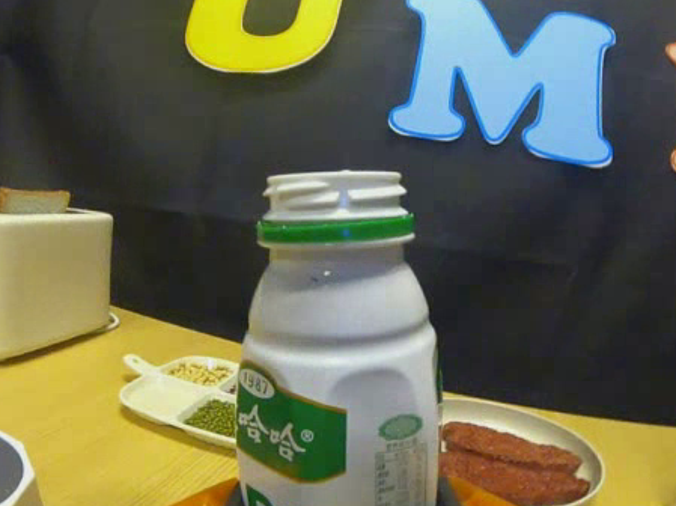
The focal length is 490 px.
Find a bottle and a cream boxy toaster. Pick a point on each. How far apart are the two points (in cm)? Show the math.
Bottle: at (341, 390), depth ≈ 10.2 cm
Cream boxy toaster: at (18, 262), depth ≈ 47.3 cm
Gap in the image plane ≈ 38.0 cm
Depth gap = 47.3 - 10.2 = 37.1 cm
Straight-line distance = sqrt(gap in the image plane^2 + depth gap^2) = sqrt(38.0^2 + 37.1^2) = 53.1 cm
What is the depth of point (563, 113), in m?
0.672
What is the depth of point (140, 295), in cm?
89.6
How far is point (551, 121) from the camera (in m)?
0.679
